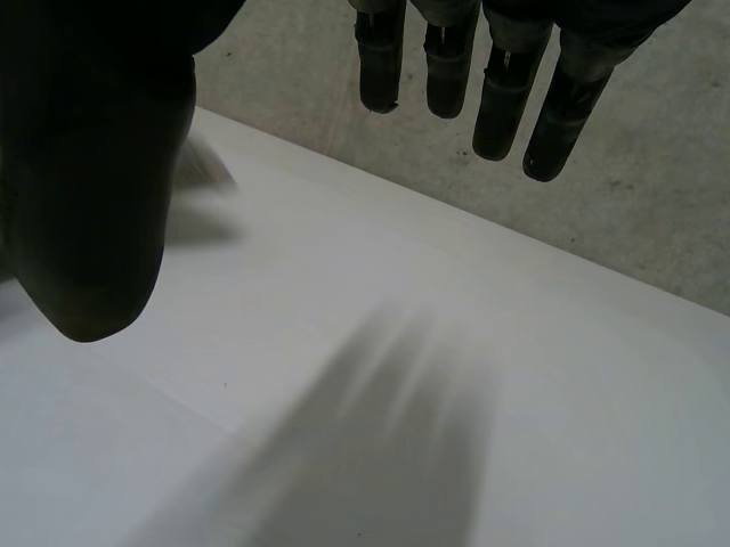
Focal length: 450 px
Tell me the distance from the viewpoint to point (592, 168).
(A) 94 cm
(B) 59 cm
B
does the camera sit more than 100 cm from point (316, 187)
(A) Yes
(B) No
B
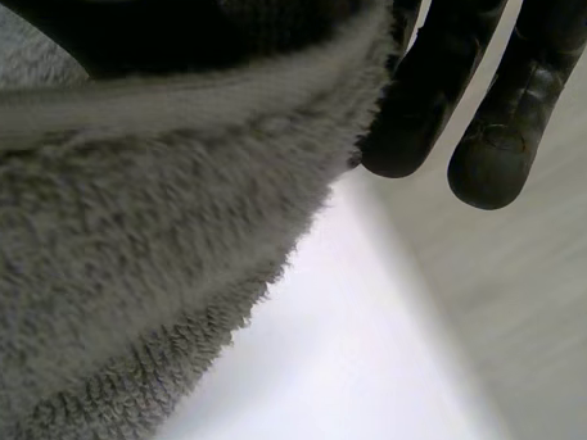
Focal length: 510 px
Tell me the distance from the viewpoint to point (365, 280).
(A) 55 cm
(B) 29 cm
A
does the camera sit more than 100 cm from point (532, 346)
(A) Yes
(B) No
B
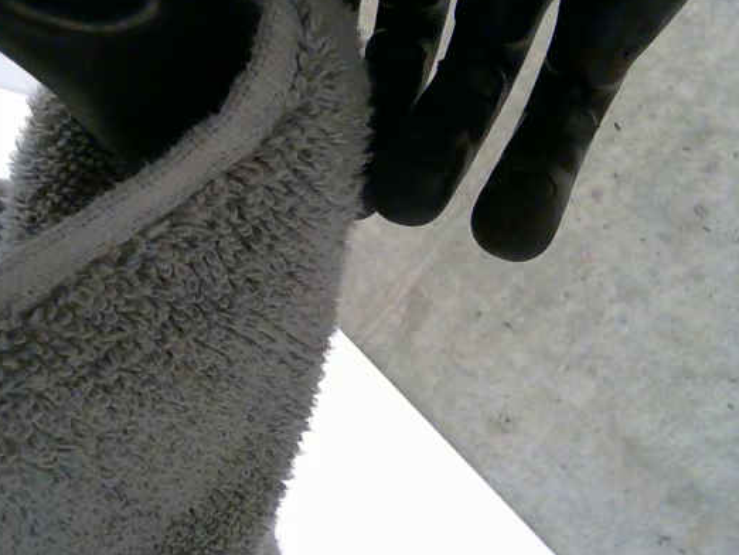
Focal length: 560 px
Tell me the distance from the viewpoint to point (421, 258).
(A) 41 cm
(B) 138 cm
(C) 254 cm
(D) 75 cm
D
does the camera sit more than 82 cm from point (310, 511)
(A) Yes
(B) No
B
